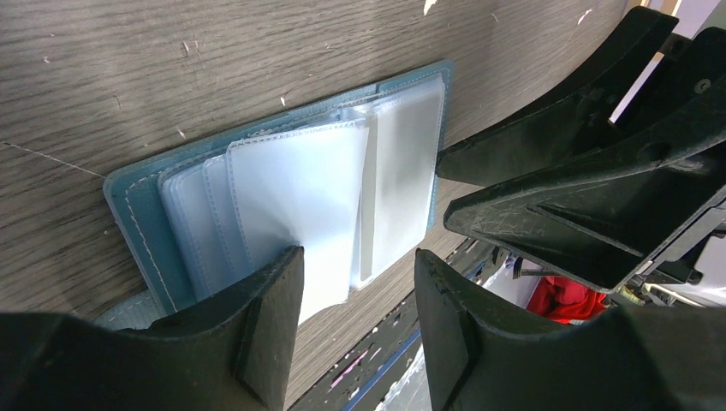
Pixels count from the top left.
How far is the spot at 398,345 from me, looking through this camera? 0.300 metres
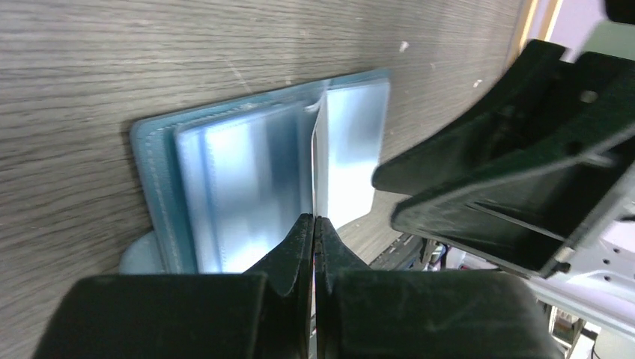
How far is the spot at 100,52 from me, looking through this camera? 0.088 metres
